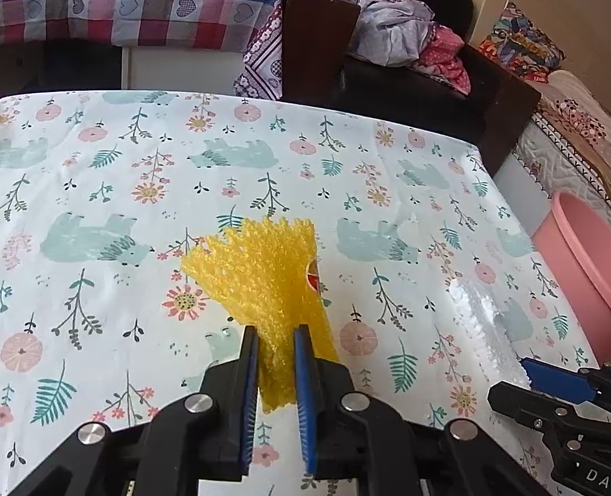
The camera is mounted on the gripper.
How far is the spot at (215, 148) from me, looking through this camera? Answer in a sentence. It's about 10.1 in away.
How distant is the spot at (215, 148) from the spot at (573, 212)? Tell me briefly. About 18.2 in.
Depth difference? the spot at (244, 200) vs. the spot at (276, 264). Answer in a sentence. Depth difference is 3.5 in.
